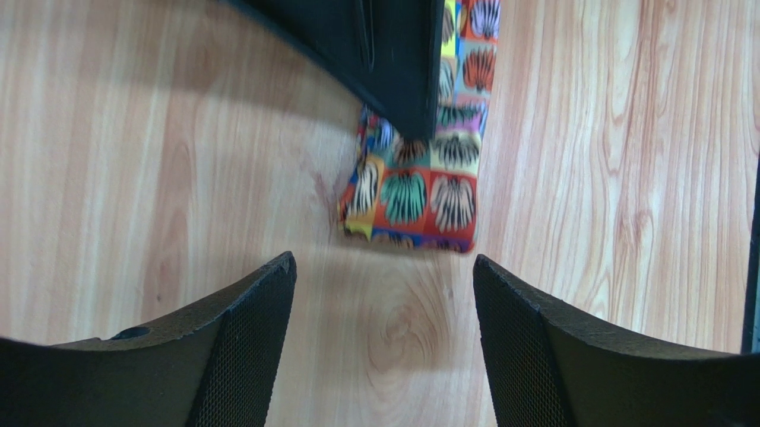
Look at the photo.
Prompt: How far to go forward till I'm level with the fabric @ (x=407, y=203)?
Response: Approx. 0.023 meters

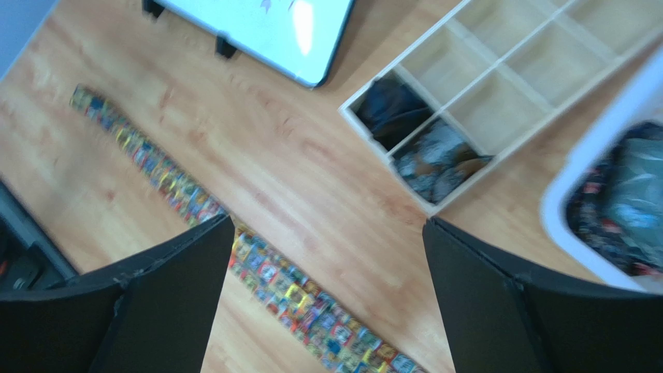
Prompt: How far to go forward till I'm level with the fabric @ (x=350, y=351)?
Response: Approx. 0.017 meters

